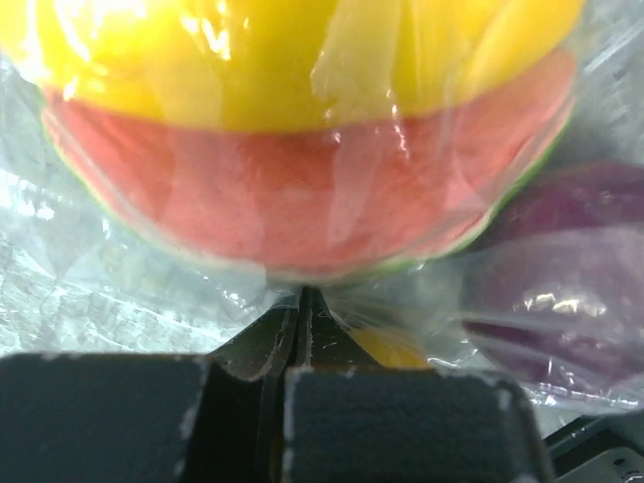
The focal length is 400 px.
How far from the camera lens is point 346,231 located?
0.390 ft

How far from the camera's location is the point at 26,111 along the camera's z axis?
119mm

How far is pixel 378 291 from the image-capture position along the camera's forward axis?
15.6 centimetres

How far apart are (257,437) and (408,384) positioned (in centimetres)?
3.4

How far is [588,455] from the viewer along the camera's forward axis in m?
0.219

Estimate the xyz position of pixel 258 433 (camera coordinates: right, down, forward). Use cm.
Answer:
(-0.9, 2.7, 5.5)

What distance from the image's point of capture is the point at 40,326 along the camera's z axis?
0.160 m

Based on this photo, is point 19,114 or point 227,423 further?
point 19,114

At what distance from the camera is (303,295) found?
12.8 cm

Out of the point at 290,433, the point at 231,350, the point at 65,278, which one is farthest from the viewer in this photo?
the point at 65,278

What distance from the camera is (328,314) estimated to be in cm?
10.9

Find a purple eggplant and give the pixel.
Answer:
(564, 282)

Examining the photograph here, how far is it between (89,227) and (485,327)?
158 millimetres

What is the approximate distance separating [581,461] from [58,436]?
0.906 ft

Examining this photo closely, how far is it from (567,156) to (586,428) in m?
0.165

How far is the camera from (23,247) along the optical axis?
14.2cm

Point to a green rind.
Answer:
[506,201]

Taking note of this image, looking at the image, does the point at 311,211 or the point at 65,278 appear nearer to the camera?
the point at 311,211

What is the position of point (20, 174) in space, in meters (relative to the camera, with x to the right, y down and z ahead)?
(-0.099, -0.023, 0.129)
